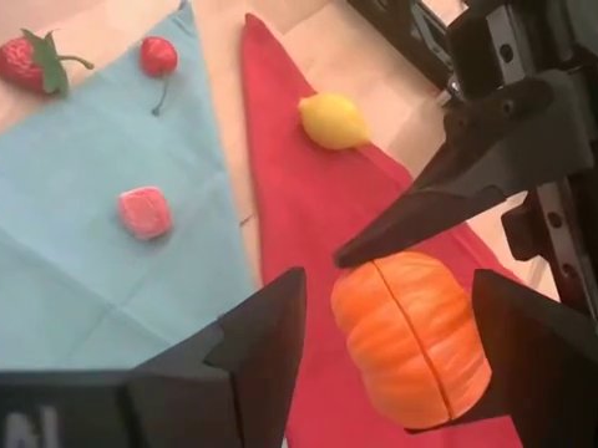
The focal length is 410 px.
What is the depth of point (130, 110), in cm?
27.2
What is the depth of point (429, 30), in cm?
43.2
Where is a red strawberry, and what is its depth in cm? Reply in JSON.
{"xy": [26, 60], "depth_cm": 23.1}
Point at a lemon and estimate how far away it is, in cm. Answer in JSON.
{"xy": [334, 122], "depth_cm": 31.3}
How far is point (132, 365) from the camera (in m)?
0.220
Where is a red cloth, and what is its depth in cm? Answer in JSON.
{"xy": [325, 191], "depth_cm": 31.8}
